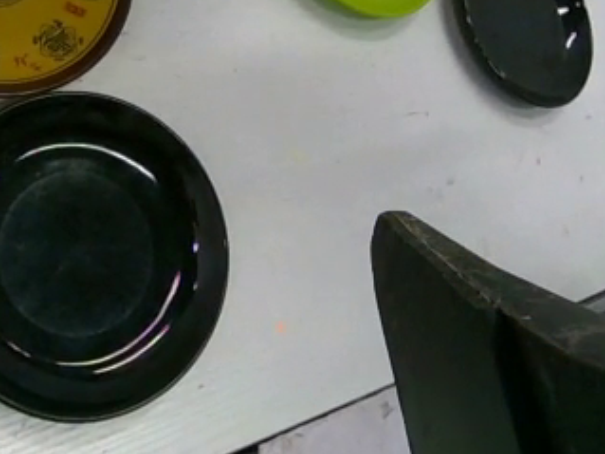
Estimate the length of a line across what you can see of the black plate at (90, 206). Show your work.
Actual size ≈ 14.8 cm
Opposite edges: (61, 93), (106, 417)
Size in pixels = √((106 − 61)² + (417 − 93)²) = 327 px
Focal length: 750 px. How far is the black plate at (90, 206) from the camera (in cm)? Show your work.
Distance = focal length × actual size ÷ size in pixels = 750 × 14.8 ÷ 327 = 33.9 cm
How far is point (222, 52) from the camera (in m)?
0.43
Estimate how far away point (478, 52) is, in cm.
52.2
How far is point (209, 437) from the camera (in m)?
0.37
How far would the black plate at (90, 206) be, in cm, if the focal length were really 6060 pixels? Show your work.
Distance = focal length × actual size ÷ size in pixels = 6060 × 14.8 ÷ 327 = 274.3 cm
